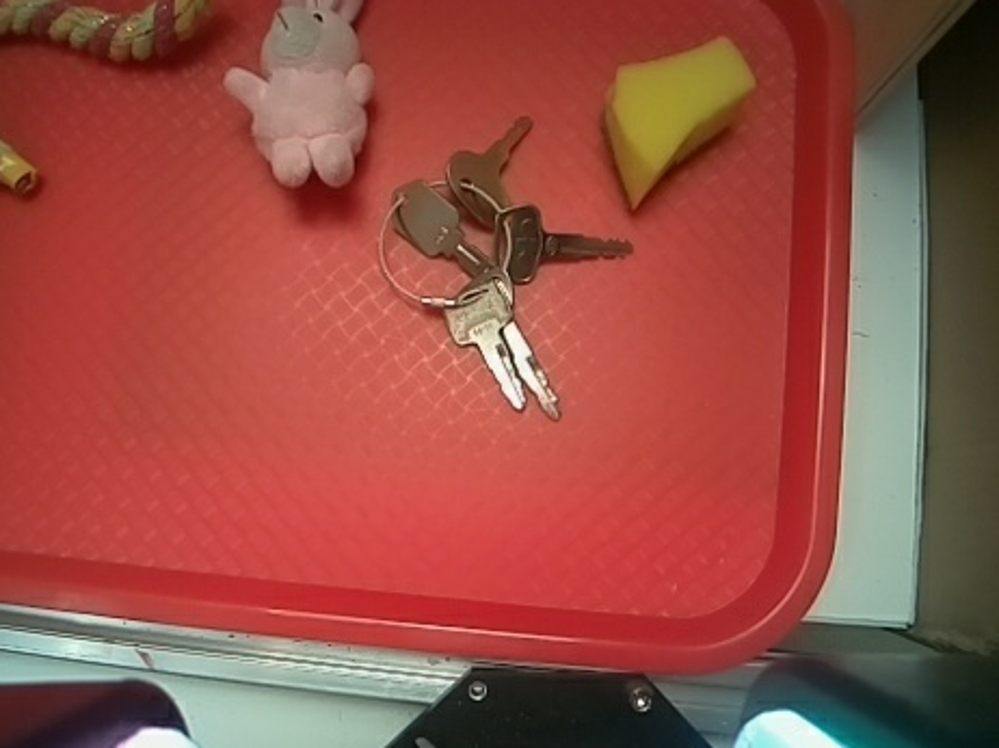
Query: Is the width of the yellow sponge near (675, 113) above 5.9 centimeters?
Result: No
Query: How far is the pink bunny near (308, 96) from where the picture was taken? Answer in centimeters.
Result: Maybe 26.0 centimeters.
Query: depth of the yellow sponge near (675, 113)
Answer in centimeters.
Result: 25.6 centimeters.
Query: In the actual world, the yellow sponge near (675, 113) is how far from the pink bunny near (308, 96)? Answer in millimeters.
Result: Close to 136 millimeters.
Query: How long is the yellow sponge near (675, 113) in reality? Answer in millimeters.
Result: close to 61 millimeters
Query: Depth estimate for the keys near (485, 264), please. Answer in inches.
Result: Roughly 11.0 inches.
